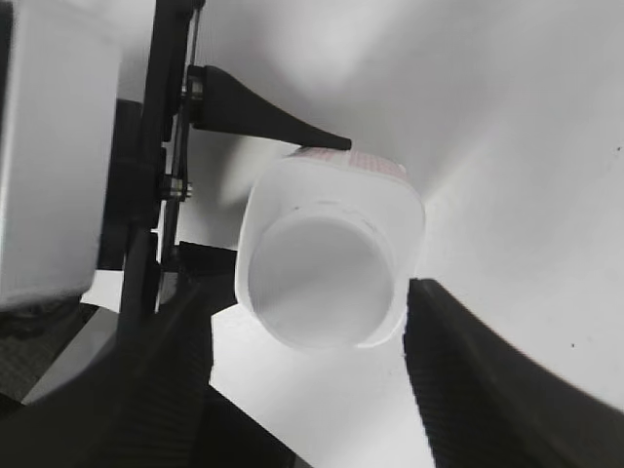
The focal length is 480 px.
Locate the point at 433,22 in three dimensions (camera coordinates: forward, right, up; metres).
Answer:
(0.218, 0.054, 0.087)

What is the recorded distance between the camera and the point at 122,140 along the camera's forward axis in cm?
16.9

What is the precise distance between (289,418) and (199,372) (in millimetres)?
189

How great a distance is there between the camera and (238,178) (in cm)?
25.1

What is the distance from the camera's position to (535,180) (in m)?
0.226

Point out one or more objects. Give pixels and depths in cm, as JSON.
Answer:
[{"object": "bottle shoulder", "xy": [389, 205], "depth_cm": 14.4}, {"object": "cap", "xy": [326, 279], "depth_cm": 12.3}]

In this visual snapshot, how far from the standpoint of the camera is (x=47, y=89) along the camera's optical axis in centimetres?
10.5

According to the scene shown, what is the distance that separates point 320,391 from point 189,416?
18.0 cm

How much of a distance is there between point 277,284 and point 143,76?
0.166m

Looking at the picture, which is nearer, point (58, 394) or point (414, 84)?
point (58, 394)

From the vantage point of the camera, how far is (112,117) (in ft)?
0.372

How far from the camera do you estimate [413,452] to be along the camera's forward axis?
0.893ft

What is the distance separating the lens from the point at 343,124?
235mm

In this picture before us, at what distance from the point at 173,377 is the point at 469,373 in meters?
0.054

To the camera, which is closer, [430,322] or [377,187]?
[430,322]

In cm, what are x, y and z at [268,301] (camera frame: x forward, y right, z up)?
(12.6, -1.2, -2.3)

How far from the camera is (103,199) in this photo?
11.5cm
